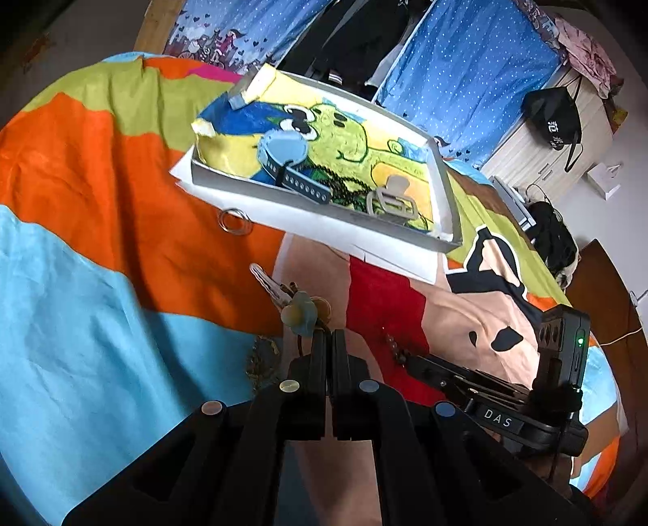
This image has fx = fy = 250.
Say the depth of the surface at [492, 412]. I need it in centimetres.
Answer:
roughly 11.3cm
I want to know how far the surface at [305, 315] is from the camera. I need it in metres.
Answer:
roughly 0.129m
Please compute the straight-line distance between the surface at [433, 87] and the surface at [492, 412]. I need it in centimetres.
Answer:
roughly 119.0cm
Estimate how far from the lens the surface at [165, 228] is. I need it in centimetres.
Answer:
roughly 17.6cm
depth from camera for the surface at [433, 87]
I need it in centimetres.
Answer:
roughly 79.0cm
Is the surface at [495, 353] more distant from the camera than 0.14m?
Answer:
yes
